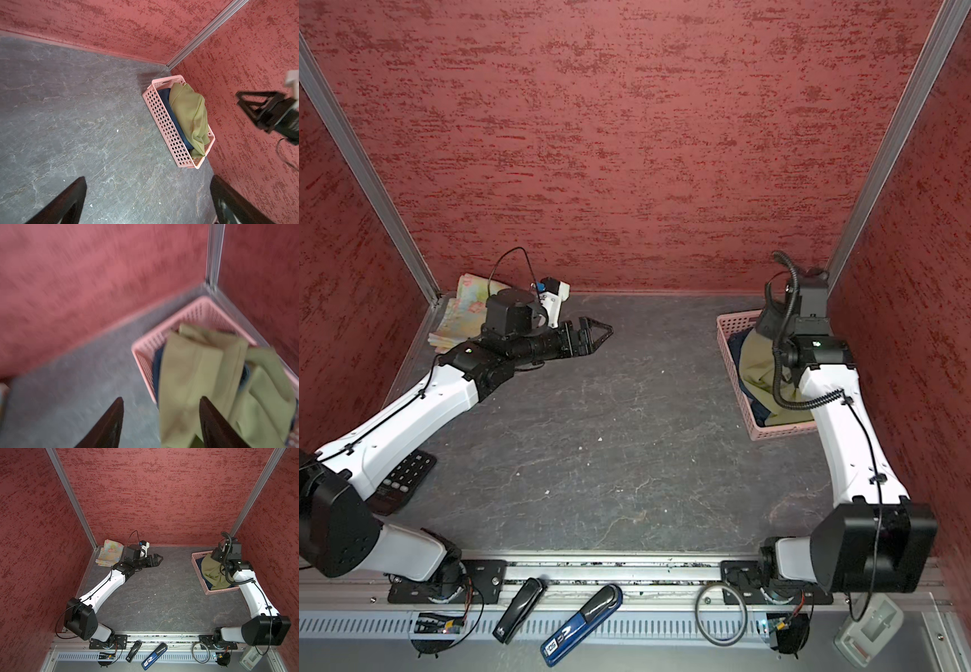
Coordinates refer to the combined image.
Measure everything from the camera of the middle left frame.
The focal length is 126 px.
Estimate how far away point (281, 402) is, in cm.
22.9
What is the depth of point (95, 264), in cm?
33.9
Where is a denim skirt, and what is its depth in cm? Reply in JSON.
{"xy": [157, 365], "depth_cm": 32.8}
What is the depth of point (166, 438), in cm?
20.2
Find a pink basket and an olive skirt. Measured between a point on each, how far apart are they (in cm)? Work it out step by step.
Pink basket: pixel (147, 355), depth: about 39.8 cm
Olive skirt: pixel (192, 375), depth: about 22.1 cm
Offset in the image plane: about 9.5 cm
Depth offset = 39.8 - 22.1 = 17.7 cm
Total distance = sqrt(offset in the image plane^2 + depth offset^2) = sqrt(9.5^2 + 17.7^2) = 20.1 cm
